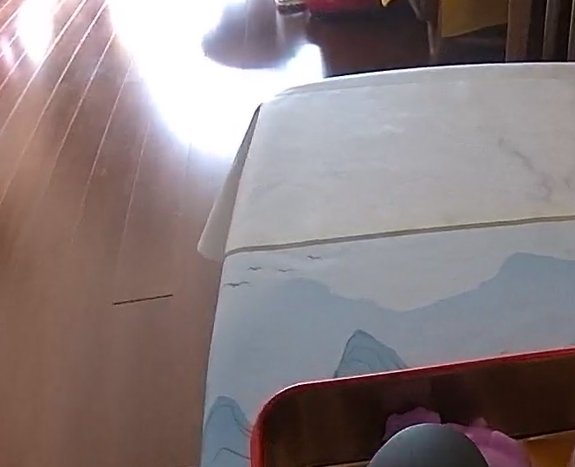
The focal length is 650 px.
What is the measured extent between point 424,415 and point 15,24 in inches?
132.81

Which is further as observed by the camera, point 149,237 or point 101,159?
point 101,159

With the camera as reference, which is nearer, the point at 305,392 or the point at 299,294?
the point at 305,392

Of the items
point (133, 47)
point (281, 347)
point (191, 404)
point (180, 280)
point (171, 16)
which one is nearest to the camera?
point (281, 347)

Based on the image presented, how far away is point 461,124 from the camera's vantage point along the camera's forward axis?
1.339 ft

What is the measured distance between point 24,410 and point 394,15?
6.159 ft

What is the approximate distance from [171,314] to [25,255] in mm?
502

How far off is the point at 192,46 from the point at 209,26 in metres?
0.182

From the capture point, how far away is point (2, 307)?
1.445m

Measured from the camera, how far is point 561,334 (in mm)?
271

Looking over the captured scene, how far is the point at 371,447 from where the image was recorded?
0.212 meters

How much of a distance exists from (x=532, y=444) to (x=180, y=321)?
45.74 inches

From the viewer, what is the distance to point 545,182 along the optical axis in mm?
356

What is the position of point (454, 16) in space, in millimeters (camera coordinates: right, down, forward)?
(466, -660, 1825)

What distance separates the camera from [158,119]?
79.00 inches

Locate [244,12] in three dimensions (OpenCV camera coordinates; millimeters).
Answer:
(-207, -929, 2629)

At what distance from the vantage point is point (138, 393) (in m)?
1.207

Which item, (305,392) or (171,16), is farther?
(171,16)

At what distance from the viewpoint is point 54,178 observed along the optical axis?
1832mm

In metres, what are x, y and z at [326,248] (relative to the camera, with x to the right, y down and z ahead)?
(0.020, 0.008, 0.331)

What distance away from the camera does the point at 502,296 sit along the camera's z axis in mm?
293

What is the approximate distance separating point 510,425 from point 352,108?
272 millimetres

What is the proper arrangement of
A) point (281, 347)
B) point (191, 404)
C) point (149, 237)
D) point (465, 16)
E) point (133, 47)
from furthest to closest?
point (133, 47) → point (465, 16) → point (149, 237) → point (191, 404) → point (281, 347)
